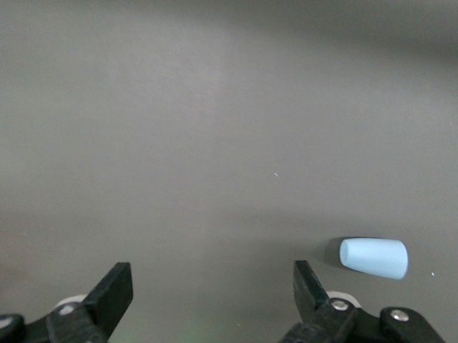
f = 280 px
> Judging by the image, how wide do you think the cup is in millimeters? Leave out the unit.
72
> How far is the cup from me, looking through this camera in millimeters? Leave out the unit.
526
